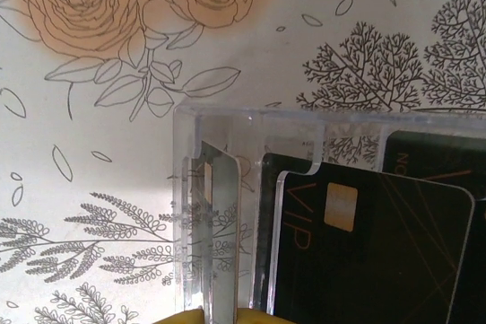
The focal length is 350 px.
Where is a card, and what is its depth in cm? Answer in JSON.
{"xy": [372, 240], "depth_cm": 7.9}
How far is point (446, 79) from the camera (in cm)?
13.2
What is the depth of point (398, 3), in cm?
12.2
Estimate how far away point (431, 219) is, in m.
0.069
